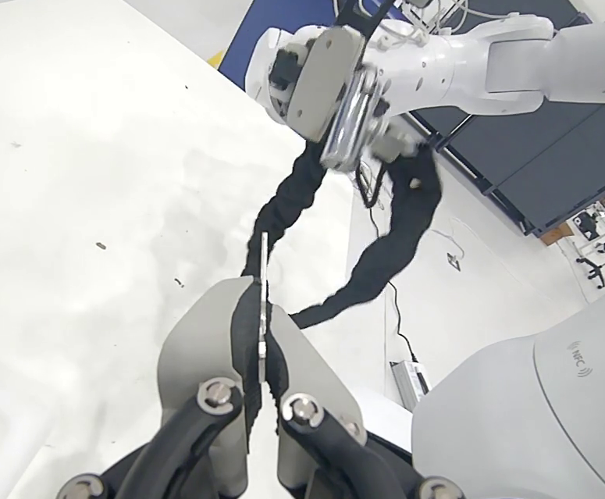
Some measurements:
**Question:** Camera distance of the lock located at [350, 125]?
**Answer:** 21.8 cm

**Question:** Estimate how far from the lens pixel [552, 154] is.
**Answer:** 414.8 cm

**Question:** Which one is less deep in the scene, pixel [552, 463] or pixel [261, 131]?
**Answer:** pixel [552, 463]

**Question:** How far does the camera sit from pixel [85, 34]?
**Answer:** 55.3 cm

